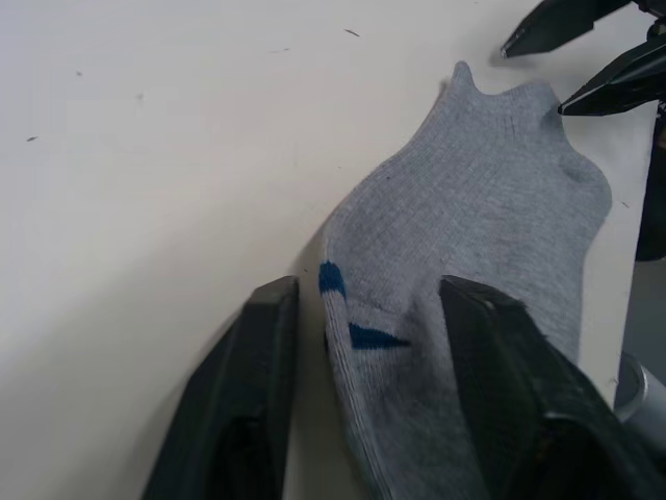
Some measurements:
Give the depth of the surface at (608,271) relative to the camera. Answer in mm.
163
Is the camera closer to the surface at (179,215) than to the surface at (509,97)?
yes
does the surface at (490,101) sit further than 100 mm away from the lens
yes
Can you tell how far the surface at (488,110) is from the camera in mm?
164
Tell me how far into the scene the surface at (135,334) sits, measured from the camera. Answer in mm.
87
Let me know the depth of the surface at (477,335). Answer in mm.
76
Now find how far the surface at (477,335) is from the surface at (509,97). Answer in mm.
149
